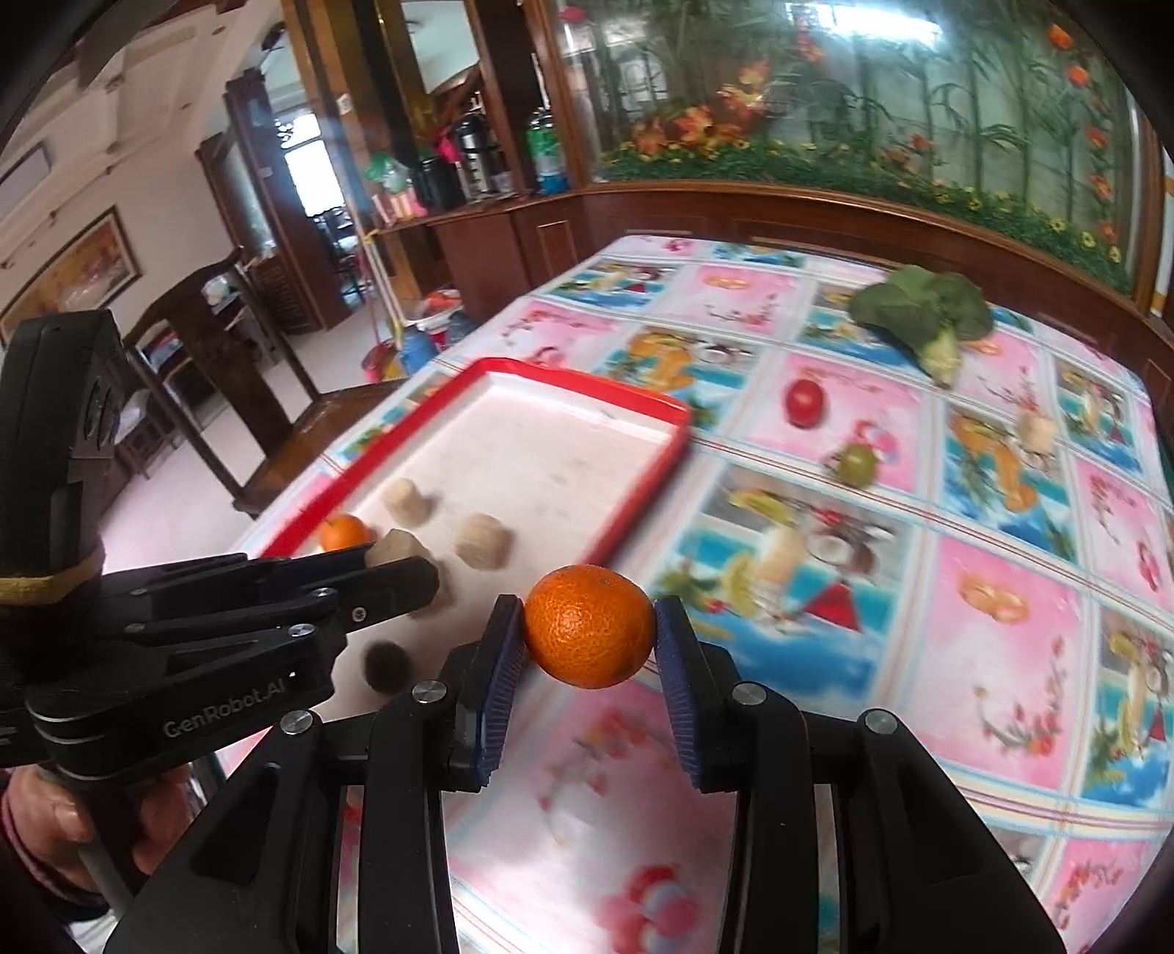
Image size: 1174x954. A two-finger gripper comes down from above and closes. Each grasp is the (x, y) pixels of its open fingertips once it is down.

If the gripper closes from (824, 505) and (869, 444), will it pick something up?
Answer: Yes

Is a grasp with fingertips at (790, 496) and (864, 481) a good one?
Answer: No

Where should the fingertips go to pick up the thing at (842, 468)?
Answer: [[815, 478], [886, 468]]

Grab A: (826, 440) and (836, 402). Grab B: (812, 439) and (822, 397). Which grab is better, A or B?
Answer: B

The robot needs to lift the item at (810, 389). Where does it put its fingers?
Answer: [[767, 431], [834, 397]]

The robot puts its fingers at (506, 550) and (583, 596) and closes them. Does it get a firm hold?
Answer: No

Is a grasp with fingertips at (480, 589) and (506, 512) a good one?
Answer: Yes

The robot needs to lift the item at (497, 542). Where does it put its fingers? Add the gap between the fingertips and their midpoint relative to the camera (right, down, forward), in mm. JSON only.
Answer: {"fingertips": [[447, 572], [522, 526]], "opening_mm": 51, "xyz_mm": [-56, 34, 250]}

